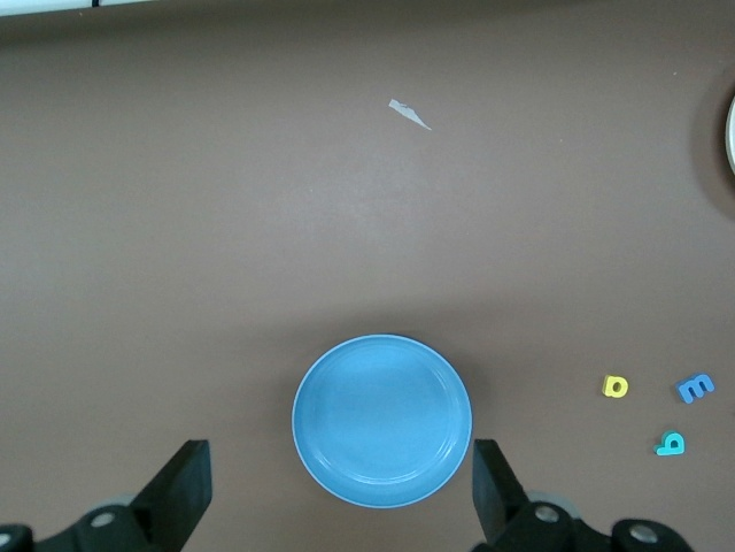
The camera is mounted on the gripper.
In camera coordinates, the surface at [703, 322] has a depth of 503 millimeters.
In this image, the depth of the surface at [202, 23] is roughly 477 millimeters.
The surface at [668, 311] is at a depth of 502 millimeters.
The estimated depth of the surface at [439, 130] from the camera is 485 millimeters.
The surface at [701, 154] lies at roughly 487 millimeters from the camera.
